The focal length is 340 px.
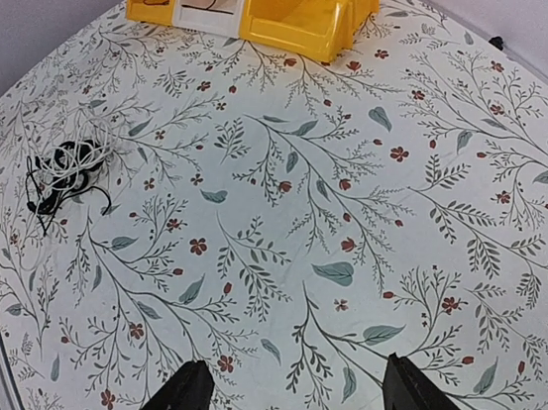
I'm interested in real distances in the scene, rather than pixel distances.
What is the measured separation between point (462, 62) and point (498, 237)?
8.49 inches

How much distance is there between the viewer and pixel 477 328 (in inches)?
8.61

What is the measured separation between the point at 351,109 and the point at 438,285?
0.19 m

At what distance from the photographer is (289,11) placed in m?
0.41

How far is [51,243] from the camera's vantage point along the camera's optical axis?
32.8 cm

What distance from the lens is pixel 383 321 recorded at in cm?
23.8

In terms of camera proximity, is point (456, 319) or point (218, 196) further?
point (218, 196)

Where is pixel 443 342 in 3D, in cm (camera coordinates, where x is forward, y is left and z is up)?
(22.1, -12.8, -10.5)

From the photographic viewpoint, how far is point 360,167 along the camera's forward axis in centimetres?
29.6

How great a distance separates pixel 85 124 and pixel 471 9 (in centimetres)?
55.6

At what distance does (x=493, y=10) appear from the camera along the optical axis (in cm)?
33.2

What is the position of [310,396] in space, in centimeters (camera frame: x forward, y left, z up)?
(22.4, -2.6, -14.3)

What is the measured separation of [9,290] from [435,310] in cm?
45.3

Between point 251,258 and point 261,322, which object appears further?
point 251,258

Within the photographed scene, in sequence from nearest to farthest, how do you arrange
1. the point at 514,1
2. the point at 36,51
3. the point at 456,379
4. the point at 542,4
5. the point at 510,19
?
1. the point at 456,379
2. the point at 542,4
3. the point at 514,1
4. the point at 510,19
5. the point at 36,51

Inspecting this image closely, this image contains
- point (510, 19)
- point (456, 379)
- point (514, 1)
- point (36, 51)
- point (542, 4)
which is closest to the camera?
point (456, 379)

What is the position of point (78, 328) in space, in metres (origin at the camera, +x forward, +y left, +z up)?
(0.280, 0.193, -0.120)

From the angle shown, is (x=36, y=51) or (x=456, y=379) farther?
(x=36, y=51)

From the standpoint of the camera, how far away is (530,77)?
0.30 m

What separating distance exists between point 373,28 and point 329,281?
0.32 metres

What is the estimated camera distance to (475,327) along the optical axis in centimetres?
21.9

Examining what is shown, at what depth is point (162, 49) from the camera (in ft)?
1.43

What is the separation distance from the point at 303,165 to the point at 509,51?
0.34 meters
